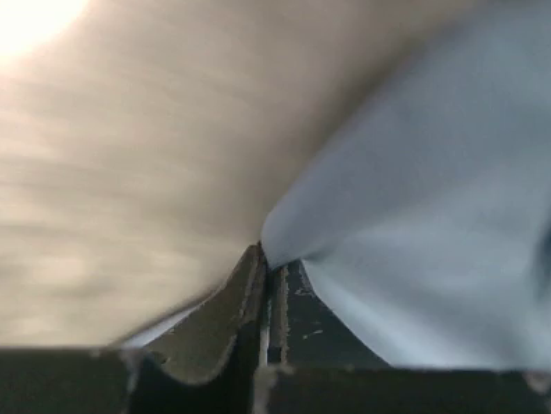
i need the depth for point <384, 342>
[cm] Roughly is fine. Reply in plain English.
=> Looks like 18 centimeters.
What depth does the camera see point <390, 137> at? [cm] Roughly is fine. Reply in plain English.
=> It's 13 centimeters away.
How much more depth does point <516, 360> have than point <400, 6>? [cm] Roughly is fine. Reply in plain English.
=> 9 centimeters behind.
Point <176, 57> is how far from the camera? [cm] Roughly is fine. Reply in plain English.
=> 11 centimeters.
